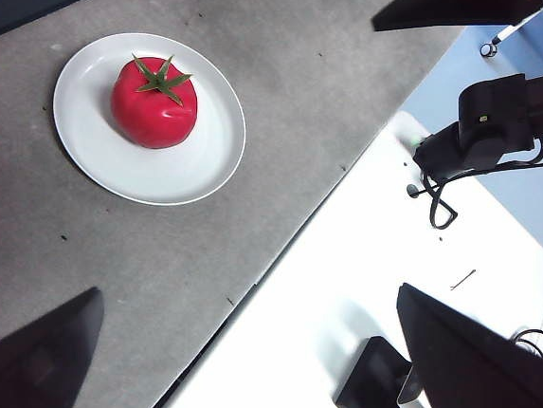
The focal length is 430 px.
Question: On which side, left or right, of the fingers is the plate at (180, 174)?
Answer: Left!

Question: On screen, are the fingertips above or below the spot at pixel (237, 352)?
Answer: In the picture, the fingertips are above the spot at pixel (237, 352).

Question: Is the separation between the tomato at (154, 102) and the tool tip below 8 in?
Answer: no

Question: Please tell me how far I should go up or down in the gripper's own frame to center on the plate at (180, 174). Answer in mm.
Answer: Move the gripper 62 mm down.

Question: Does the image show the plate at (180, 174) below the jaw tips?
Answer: No.

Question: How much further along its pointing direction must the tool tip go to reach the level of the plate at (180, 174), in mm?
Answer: About 303 mm, forward only.

